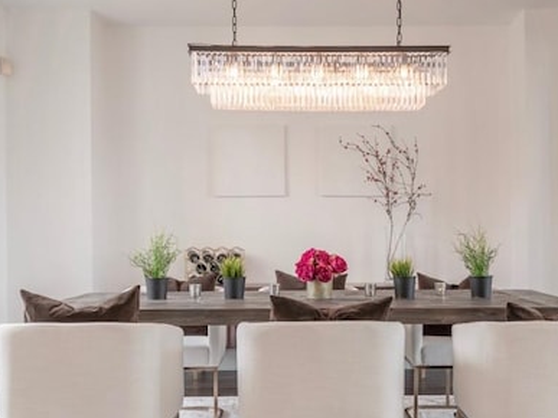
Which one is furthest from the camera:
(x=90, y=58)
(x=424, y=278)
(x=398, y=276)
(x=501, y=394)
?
(x=90, y=58)

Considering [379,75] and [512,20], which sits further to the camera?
[512,20]

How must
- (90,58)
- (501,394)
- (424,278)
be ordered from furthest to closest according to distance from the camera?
(90,58), (424,278), (501,394)

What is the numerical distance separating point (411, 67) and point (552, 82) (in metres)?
1.84

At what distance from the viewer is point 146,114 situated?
4855 millimetres

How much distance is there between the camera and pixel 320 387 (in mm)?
1967

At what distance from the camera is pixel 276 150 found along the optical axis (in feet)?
15.7

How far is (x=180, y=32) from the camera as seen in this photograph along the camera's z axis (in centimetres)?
486

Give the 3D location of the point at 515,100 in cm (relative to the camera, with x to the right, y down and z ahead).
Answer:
(199, -91, 453)

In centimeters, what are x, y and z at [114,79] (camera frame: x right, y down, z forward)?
(-140, -110, 486)

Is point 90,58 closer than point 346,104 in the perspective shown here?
No

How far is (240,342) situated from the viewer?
202 centimetres

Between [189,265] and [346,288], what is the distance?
1.72 metres

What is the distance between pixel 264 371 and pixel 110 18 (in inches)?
145

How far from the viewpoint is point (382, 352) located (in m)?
1.96

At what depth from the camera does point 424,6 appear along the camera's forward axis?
4309 mm

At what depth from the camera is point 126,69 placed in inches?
192

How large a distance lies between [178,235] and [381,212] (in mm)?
1771

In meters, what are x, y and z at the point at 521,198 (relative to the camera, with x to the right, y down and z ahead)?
(1.98, -0.09, 4.36)

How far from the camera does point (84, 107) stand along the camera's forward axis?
14.8ft

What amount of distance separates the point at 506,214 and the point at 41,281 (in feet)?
12.7

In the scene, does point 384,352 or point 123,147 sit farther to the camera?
point 123,147

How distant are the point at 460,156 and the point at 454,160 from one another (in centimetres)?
6
